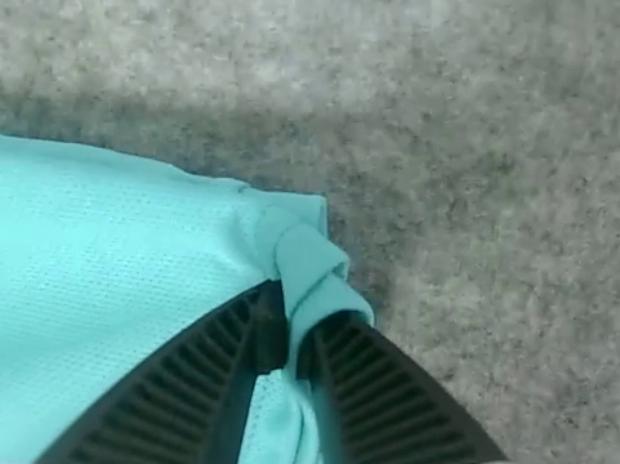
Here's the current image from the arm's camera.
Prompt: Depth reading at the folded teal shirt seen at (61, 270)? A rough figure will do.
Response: Approximately 0.14 m

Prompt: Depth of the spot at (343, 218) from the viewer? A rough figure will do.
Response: Approximately 0.15 m

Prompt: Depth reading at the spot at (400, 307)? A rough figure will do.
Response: Approximately 0.16 m

